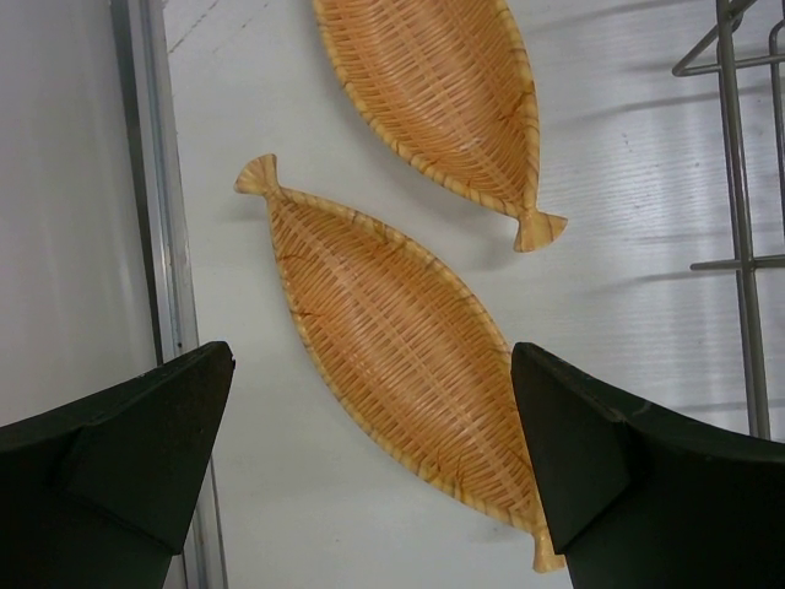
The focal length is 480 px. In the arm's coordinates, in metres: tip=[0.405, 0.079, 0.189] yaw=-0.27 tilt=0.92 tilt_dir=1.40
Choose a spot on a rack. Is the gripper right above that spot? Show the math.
Rack: pixel (745, 263)
Where the gripper would land: (422, 331)
Offset right in the picture ≈ 0.202 m
Offset up in the picture ≈ 0.040 m
Picture right, in the arm's axes = (cos(yaw), sin(yaw)) = (cos(-0.27), sin(-0.27)) = (0.964, -0.267)
Picture up, in the arm's axes = (-sin(yaw), cos(yaw)) = (0.267, 0.964)
Move = offset right × picture right + offset up × picture up = 0.202 × (0.964, -0.267) + 0.040 × (0.267, 0.964) = (0.205, -0.015) m
Target = tip + move = (0.405, 0.079) + (0.205, -0.015) = (0.610, 0.064) m
Distance to move = √(0.205² + (-0.015)²) = 0.206 m
Lined up (within 0.02 m)? 0.206 ≥ 0.02, so no
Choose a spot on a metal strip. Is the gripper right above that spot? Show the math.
Metal strip: pixel (202, 552)
Where the gripper would land: (422, 331)
Offset right in the picture ≈ -0.179 m
Offset up in the picture ≈ -0.175 m
Picture right, in the arm's axes = (cos(yaw), sin(yaw)) = (cos(-0.27), sin(-0.27)) = (0.964, -0.267)
Picture up, in the arm's axes = (-sin(yaw), cos(yaw)) = (0.267, 0.964)
Move = offset right × picture right + offset up × picture up = -0.179 × (0.964, -0.267) + (-0.175) × (0.267, 0.964) = (-0.219, -0.121) m
Target = tip + move = (0.405, 0.079) + (-0.219, -0.121) = (0.186, -0.042) m
Distance to move = √((-0.219)² + (-0.121)²) = 0.250 m
Lined up (within 0.02 m)? 0.250 ≥ 0.02, so no
